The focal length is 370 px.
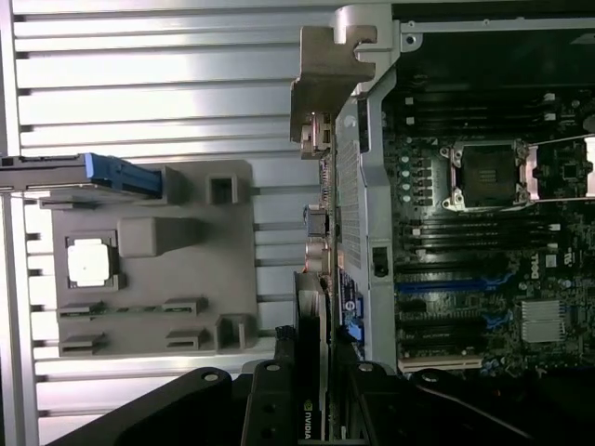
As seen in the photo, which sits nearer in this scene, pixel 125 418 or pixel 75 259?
pixel 125 418

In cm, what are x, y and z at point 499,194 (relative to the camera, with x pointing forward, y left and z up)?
(38.9, -21.7, 3.5)

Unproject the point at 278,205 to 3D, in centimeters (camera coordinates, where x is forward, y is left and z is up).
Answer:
(40.8, 2.0, 2.4)

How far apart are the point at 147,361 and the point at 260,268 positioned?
0.166m

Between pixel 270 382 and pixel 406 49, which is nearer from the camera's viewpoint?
pixel 270 382

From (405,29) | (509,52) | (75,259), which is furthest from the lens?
(75,259)

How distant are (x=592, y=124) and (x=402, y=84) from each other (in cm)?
21.4

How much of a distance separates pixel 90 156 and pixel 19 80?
0.876 ft

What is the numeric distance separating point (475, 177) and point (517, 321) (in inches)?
6.46

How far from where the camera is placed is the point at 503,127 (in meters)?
0.387

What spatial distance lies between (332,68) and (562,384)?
16.42 inches

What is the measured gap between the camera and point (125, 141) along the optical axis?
15.94 inches

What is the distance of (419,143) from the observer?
1.275 ft

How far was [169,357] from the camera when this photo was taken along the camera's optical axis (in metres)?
0.410

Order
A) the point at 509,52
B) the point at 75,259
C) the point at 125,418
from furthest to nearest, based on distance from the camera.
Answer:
1. the point at 75,259
2. the point at 509,52
3. the point at 125,418

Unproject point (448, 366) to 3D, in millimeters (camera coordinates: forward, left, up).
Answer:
(385, -161, -148)

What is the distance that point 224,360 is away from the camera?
411mm

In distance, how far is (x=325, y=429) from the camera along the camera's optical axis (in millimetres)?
130

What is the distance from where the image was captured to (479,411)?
3.30 inches

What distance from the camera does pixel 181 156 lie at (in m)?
0.406

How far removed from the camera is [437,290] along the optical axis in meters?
0.392

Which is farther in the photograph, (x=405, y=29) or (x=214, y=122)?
(x=214, y=122)

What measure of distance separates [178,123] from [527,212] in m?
0.392
